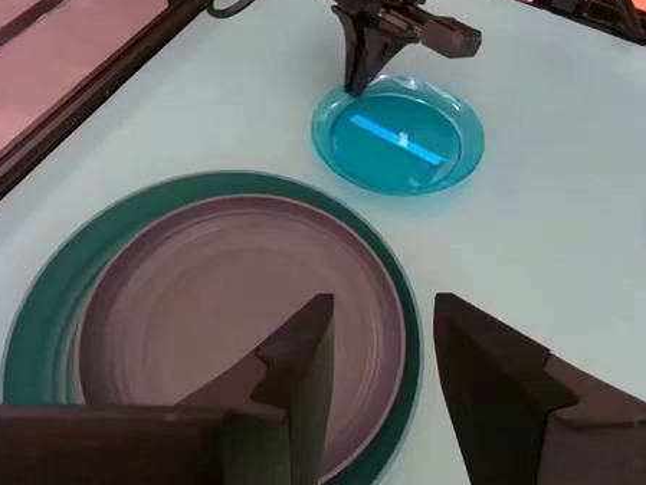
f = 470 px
[request] Which side should I shove the grey plate @ (217, 271) from, left or right, so it slides out of the frame across the more distant side edge?
[reply] Left
[request] Which half of the frame is the worse place to drop a tool that must not touch the part of the grey plate @ (217, 271), left or right?
[reply] Left
[request] Hooking the green plate @ (36, 379) and towing it rightward across the picture would take it which way, toward the centre or away from the centre?
[reply] Toward the centre
